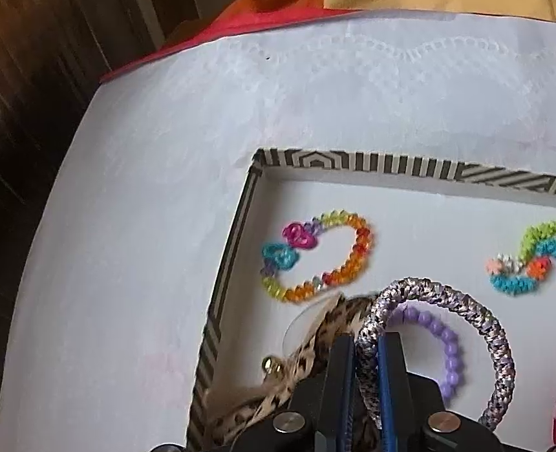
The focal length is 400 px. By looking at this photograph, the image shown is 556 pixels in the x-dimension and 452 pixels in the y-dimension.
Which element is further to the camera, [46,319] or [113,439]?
[46,319]

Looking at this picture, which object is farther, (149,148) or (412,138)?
(149,148)

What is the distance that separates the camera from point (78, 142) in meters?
0.37

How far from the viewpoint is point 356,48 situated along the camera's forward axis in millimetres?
311

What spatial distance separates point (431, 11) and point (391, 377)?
0.33m

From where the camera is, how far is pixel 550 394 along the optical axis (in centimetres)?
19.0

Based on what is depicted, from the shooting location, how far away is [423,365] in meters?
0.22

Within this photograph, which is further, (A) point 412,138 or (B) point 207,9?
(B) point 207,9

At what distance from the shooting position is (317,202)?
292 mm

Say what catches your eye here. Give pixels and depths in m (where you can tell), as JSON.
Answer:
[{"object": "braided grey-purple hair tie", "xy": [487, 326]}, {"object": "striped-rim tray", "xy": [432, 171], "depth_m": 0.261}]

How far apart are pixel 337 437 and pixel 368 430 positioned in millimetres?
140

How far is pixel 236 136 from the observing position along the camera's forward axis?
323mm

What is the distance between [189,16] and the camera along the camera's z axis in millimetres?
669

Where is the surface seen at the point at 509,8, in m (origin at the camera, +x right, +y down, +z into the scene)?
(0.202, -0.210, 0.284)

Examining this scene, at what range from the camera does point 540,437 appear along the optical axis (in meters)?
0.18

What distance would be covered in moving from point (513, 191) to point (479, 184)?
0.092 ft

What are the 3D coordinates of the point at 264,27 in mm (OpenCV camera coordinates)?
(-20, -178, 330)

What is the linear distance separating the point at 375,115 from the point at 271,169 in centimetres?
9.1
